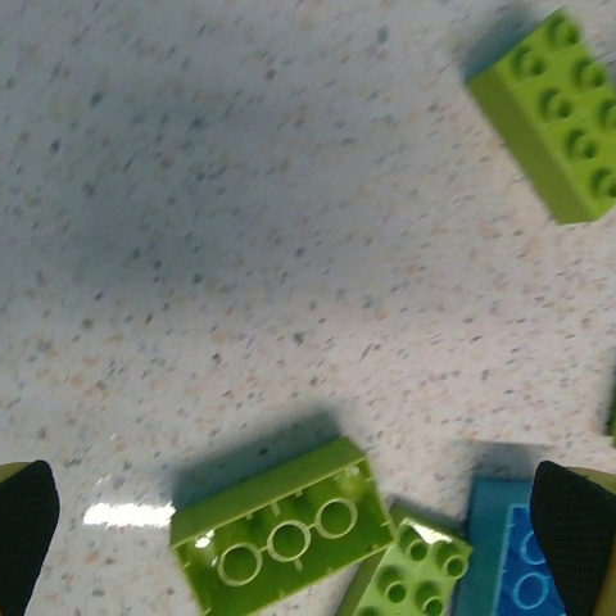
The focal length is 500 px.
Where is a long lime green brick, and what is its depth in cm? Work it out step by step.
Location: (254, 544)
Endpoints: (185, 575), (376, 489)
Apparent size = sqrt((376 - 185)^2 + (575 - 489)^2) = 209 px
Physical size ≈ 6.2 cm
Depth = focal length * physical size / apparent size = 500 * 6.2 / 209 = 14.8 cm
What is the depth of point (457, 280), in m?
0.179
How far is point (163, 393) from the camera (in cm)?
16.0
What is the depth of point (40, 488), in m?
0.088
